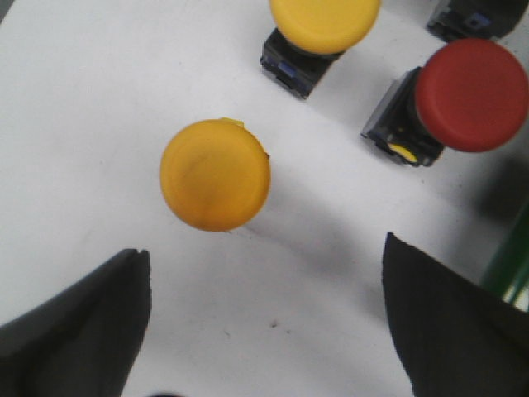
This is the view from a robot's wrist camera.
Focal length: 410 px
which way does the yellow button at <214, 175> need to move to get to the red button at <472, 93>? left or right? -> Right
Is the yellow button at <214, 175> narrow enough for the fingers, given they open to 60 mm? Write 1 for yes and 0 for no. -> 1
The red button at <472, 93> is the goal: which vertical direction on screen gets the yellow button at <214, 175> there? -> Up
